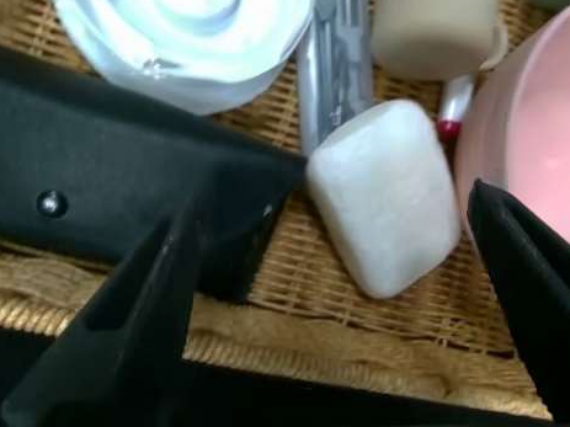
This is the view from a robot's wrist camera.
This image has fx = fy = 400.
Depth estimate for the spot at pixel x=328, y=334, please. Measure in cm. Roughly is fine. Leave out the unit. 18
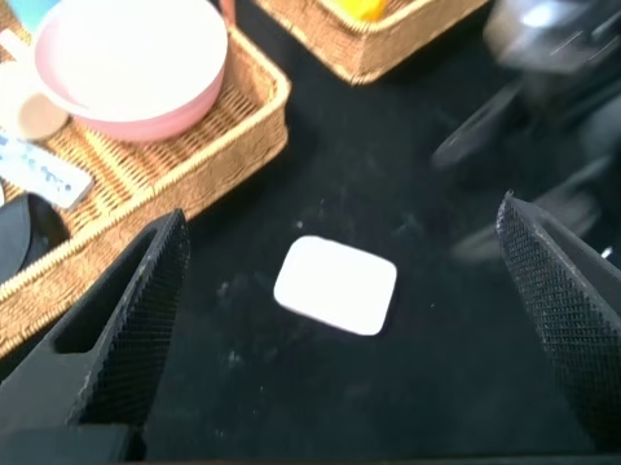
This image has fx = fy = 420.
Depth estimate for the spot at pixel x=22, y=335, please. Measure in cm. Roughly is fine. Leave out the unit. 31
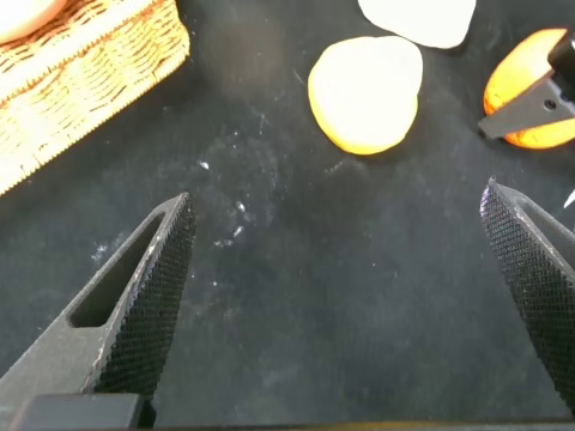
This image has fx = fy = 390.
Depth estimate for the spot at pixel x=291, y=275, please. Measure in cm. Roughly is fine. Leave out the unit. 24
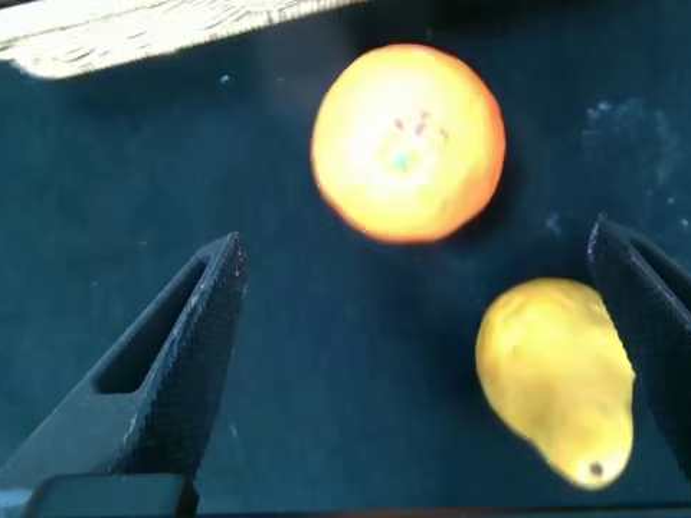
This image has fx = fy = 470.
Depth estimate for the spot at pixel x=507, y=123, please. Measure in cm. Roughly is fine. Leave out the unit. 20
